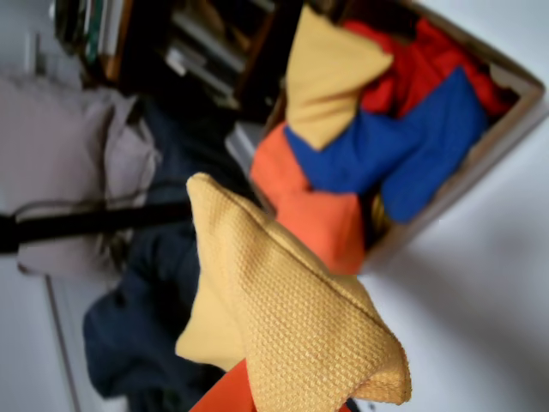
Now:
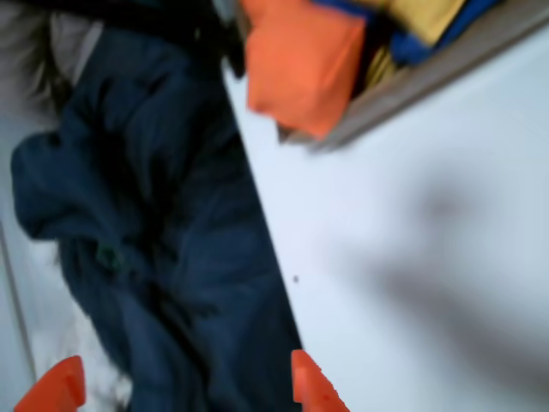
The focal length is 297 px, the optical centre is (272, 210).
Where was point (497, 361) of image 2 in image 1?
out of view
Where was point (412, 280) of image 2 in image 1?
[493, 376]
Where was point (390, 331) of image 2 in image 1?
out of view
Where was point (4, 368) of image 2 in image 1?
out of view
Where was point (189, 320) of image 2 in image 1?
out of view
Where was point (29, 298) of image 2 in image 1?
out of view
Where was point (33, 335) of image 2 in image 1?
out of view
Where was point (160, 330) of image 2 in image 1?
out of view
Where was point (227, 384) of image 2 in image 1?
out of view
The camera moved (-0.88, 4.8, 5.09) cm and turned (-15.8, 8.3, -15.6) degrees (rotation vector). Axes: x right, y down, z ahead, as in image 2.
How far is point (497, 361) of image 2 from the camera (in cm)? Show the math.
Same point in image 1: out of view, so can't triangulate
Estimated depth ≈ 24.5 cm
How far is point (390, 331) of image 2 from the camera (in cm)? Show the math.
Same point in image 1: out of view, so can't triangulate
Estimated depth ≈ 30.3 cm
